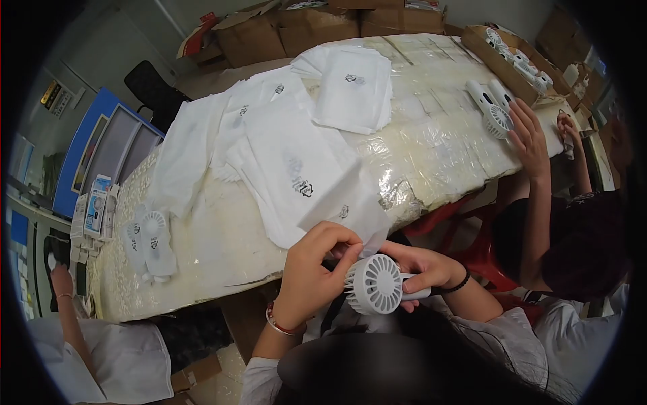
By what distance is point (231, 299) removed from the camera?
659mm

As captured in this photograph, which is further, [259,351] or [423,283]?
[259,351]

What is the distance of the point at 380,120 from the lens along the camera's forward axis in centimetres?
29.5

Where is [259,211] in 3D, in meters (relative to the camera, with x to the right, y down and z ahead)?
(-0.098, -0.002, 0.312)

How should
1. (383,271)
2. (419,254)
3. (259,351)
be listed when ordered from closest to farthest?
(383,271), (419,254), (259,351)

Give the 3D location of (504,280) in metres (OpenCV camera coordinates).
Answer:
(0.648, 0.242, 0.489)

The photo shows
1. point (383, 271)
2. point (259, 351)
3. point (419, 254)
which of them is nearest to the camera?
point (383, 271)

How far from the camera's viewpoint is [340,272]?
21.5 cm

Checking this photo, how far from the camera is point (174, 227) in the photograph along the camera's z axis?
342mm

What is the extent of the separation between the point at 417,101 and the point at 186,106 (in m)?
0.49

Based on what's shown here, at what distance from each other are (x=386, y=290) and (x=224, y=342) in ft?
2.79

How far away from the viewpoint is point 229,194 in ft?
1.09

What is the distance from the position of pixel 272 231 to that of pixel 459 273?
28.5cm

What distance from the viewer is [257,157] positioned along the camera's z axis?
1.039ft

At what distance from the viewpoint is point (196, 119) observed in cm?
33.2

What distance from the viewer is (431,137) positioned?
0.29 meters

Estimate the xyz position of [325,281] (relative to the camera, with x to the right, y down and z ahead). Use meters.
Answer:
(0.003, 0.073, 0.212)

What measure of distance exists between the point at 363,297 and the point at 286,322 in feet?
0.36

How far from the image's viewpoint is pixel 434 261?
23.5 cm

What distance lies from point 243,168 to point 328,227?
18.8 centimetres

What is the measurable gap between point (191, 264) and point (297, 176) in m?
0.25

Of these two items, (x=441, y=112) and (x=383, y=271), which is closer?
(x=383, y=271)

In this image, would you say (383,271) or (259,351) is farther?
(259,351)
